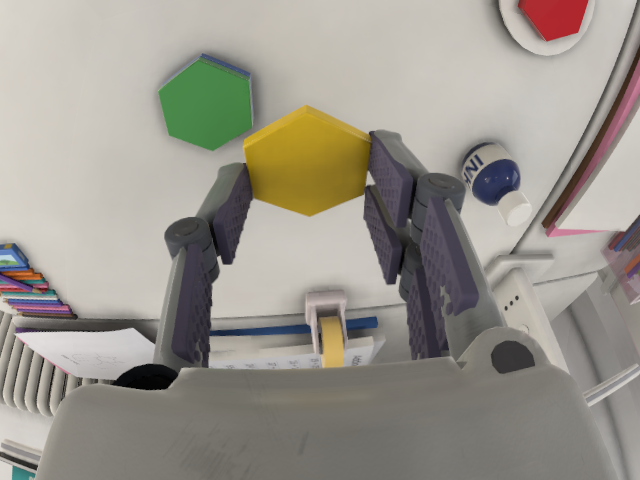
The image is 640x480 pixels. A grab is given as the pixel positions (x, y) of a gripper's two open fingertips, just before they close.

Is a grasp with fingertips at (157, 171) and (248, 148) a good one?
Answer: No

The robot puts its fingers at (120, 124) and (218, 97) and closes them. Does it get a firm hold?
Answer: No

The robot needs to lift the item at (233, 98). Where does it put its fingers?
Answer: [[146, 80], [270, 122]]

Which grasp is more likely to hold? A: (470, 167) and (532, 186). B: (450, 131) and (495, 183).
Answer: A

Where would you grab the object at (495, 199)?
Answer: [[463, 216], [532, 150]]

